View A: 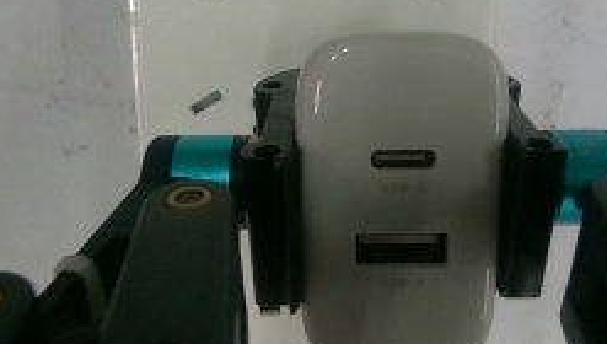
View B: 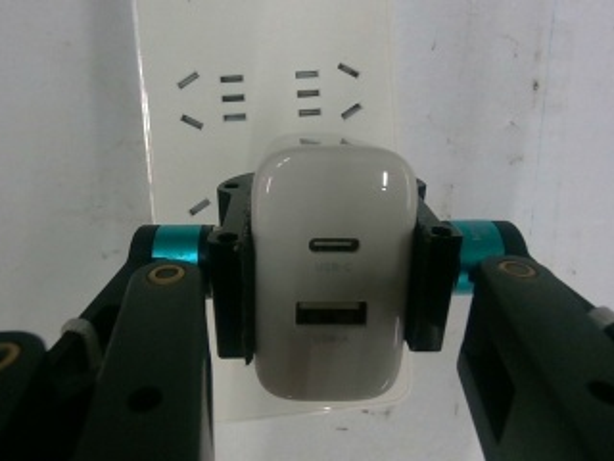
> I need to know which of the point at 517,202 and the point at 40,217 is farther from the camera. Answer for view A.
The point at 40,217
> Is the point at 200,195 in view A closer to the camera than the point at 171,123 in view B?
Yes
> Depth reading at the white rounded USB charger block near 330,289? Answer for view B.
Roughly 0.089 meters
